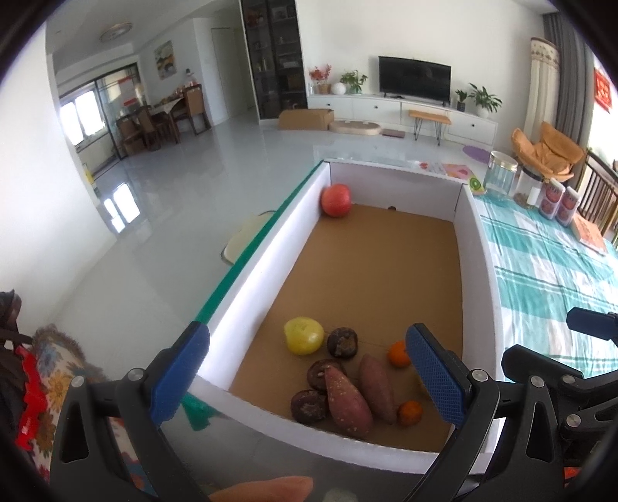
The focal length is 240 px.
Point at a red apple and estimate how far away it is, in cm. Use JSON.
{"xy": [335, 199], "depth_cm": 45.0}
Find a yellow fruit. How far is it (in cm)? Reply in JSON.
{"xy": [303, 331], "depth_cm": 27.3}
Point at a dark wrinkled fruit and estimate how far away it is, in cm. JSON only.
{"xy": [316, 380], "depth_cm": 24.4}
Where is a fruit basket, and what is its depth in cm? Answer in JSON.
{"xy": [376, 270], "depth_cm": 38.1}
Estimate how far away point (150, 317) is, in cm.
104.1
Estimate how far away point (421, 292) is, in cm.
34.0
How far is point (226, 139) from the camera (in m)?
2.867
